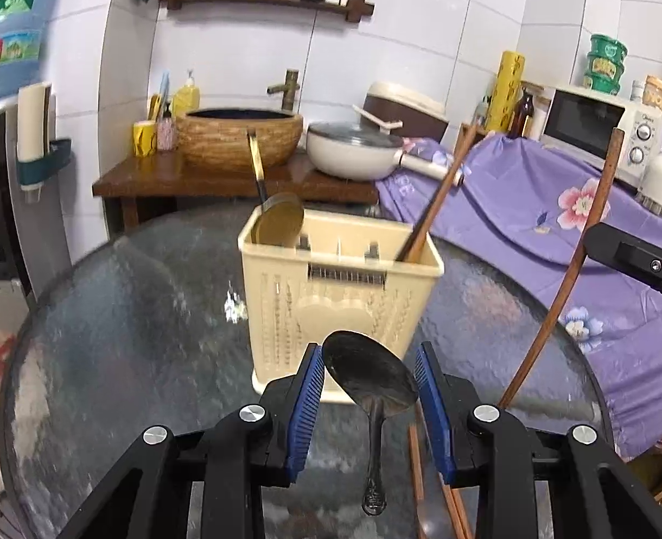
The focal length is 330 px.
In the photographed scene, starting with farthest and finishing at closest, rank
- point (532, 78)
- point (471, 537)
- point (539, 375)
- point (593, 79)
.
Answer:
point (532, 78)
point (593, 79)
point (539, 375)
point (471, 537)

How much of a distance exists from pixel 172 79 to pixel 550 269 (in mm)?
1365

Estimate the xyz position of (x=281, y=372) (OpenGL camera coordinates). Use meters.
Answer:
(-0.046, -0.091, -0.286)

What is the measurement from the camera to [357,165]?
849mm

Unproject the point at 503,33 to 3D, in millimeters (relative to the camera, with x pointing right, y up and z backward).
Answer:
(723, 1047, -1049)

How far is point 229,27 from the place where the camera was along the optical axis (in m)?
0.922

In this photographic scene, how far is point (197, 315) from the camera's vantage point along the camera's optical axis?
379mm

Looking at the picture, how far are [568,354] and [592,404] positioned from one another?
0.097 meters

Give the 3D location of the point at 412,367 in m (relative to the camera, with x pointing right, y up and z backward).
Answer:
(0.089, -0.109, -0.351)

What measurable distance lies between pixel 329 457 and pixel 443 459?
0.704ft

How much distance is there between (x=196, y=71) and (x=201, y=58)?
0.176ft

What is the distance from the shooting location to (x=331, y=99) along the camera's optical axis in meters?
1.145

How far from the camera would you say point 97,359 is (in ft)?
0.946

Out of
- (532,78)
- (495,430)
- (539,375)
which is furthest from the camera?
(532,78)

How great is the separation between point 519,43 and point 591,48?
1.445 feet

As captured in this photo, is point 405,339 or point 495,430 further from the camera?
point 405,339

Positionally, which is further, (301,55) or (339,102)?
(339,102)

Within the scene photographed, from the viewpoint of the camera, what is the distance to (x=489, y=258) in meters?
0.789

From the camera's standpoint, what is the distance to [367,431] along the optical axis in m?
0.276

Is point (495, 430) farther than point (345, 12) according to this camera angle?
No

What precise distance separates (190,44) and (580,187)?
1.359m

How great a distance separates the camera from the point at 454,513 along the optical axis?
0.656ft

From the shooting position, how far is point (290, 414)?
83 millimetres
